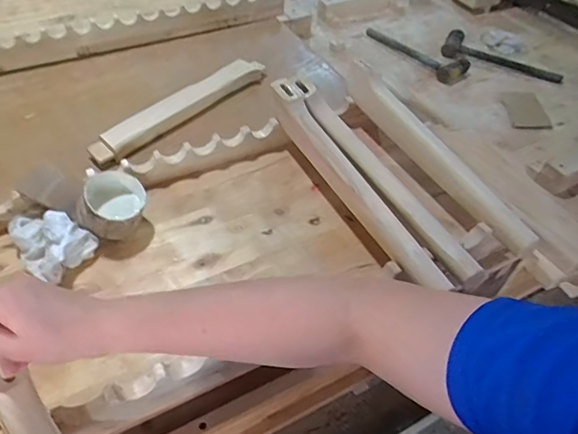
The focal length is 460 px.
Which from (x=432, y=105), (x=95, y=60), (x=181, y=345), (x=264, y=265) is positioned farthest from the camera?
(x=432, y=105)

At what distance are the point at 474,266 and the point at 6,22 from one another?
1.114m

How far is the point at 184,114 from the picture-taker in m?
0.847

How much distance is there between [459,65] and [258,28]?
535 mm

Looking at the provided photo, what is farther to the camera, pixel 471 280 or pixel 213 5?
pixel 213 5

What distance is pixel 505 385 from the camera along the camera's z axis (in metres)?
0.251

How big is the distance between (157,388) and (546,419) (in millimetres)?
357

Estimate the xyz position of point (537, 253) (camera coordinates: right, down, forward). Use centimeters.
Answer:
(38.3, 5.6, 72.6)

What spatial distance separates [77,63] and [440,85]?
0.900 meters

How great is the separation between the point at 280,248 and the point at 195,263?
0.116m

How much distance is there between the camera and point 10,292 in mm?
354

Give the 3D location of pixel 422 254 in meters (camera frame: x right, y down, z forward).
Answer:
(0.161, 0.045, 0.561)

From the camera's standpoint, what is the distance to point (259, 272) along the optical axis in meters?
0.606

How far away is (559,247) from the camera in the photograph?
2.362 ft

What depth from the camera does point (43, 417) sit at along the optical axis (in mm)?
403

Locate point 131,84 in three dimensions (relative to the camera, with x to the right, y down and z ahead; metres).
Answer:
(-0.324, -0.273, 0.937)

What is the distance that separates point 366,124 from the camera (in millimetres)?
796

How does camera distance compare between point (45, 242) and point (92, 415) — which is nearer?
point (92, 415)

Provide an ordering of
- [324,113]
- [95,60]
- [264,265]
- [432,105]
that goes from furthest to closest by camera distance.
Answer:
[432,105] > [95,60] > [324,113] > [264,265]

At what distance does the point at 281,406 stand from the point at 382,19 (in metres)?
1.189

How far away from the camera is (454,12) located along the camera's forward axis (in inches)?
59.30

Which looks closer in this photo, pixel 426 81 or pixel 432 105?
pixel 432 105

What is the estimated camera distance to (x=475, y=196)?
63.2 centimetres
